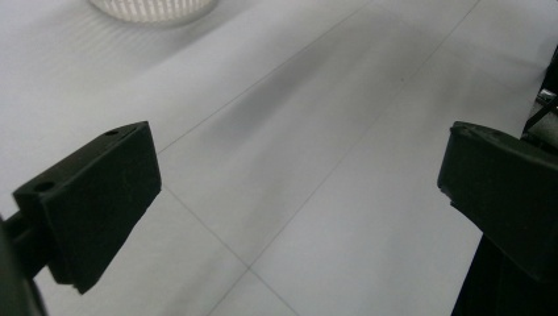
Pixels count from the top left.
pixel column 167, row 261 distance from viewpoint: 158 mm
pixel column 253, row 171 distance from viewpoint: 194 mm
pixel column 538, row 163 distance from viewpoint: 61 mm
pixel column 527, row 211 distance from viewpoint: 64 mm
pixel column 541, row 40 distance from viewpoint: 349 mm
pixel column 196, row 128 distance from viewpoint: 203 mm
